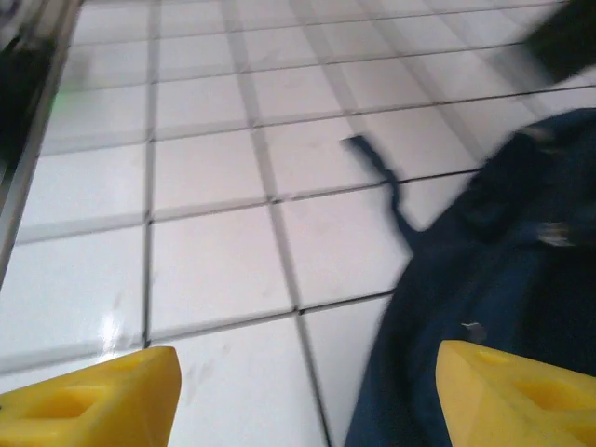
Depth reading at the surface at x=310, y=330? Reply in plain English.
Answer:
24.1 centimeters.
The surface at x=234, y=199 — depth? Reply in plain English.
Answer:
30.5 centimeters or so.
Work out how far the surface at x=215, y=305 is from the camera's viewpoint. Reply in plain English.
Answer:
The depth is 24.9 centimeters.
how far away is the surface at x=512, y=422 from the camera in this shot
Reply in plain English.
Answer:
6.1 centimeters from the camera.
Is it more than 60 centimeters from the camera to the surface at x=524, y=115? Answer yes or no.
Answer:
No.
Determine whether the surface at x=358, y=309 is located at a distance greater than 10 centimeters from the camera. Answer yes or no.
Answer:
Yes.
